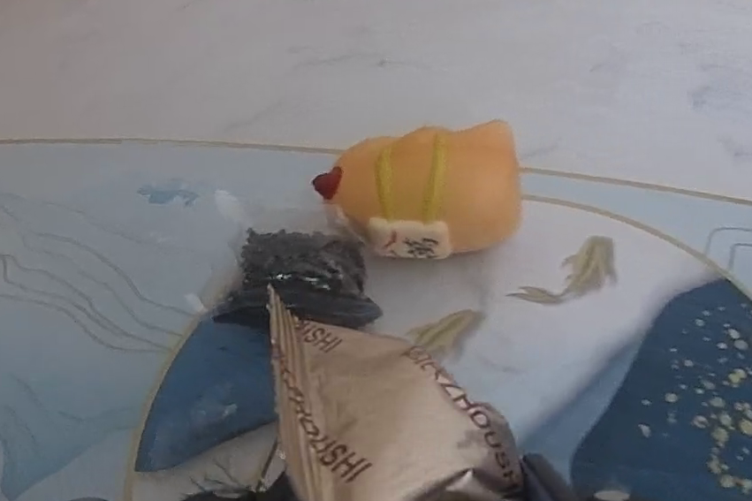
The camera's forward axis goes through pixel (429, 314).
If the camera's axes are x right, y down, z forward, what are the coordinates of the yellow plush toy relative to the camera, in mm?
(3, -41, 224)
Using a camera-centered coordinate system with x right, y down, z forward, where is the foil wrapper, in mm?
(-3, 29, 112)
